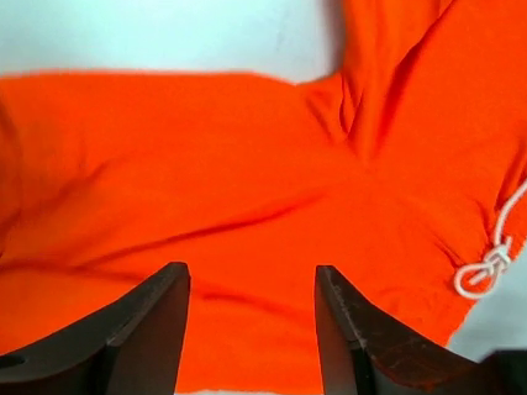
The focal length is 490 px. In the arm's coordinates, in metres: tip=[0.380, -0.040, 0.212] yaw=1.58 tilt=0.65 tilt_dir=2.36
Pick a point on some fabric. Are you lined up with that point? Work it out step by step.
Fabric: at (379, 169)
Going straight down, the gripper lands at: (112, 130)
Offset right in the image: about 0.212 m
Offset up in the image: about -0.059 m
Image right, in the arm's axes = (cos(yaw), sin(yaw)) = (cos(1.58), sin(1.58)) = (-0.009, 1.000)
Image up, in the arm's axes = (-sin(yaw), cos(yaw)) = (-1.000, -0.009)
Move = offset right * image right + offset up * image up = 0.212 * (-0.009, 1.000) + (-0.059) * (-1.000, -0.009) = (0.057, 0.213) m
Goal = tip + move = (0.380, -0.040) + (0.057, 0.213) = (0.437, 0.173) m
Length of the move = sqrt(0.057^2 + 0.213^2) = 0.220 m
Lined up (within 0.02 m)? 0.220 >= 0.02, so no
